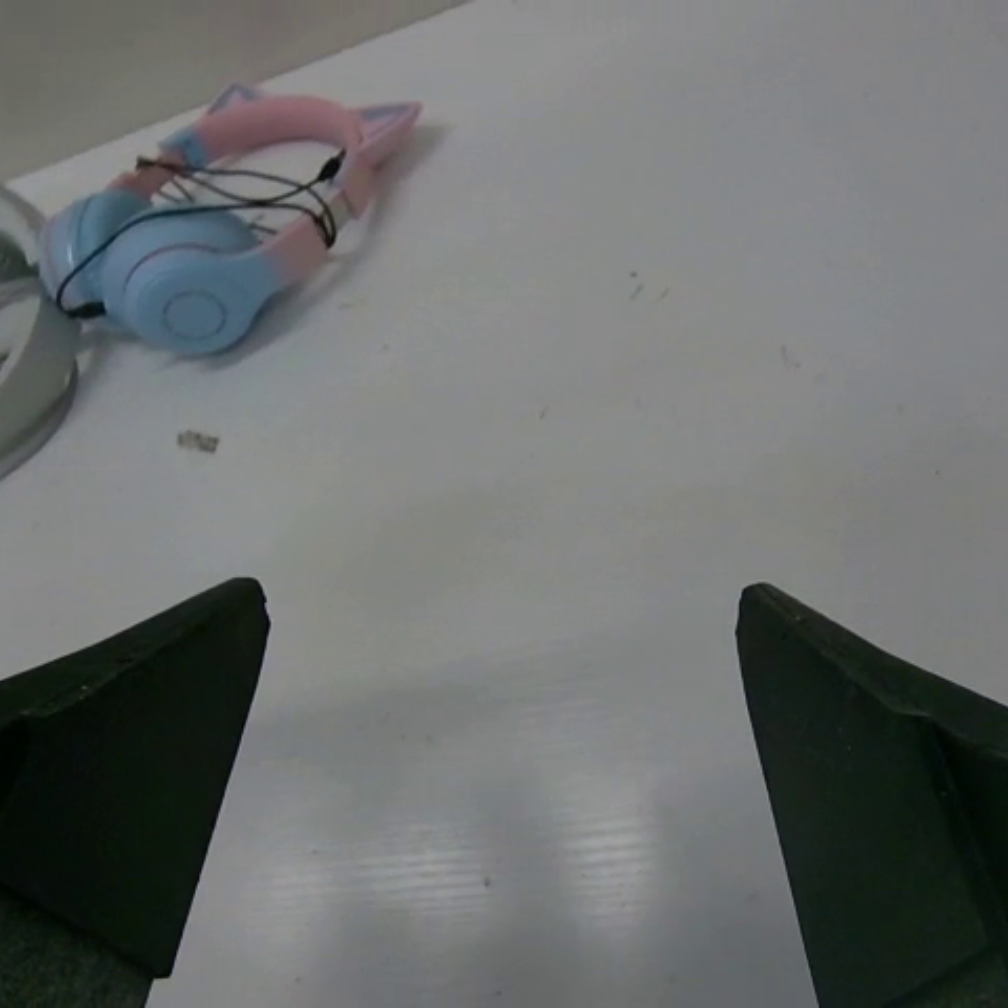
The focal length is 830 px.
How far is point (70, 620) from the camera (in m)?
0.437
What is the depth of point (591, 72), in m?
0.500
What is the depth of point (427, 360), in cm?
44.0
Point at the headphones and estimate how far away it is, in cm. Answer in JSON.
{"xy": [185, 278], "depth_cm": 43.3}
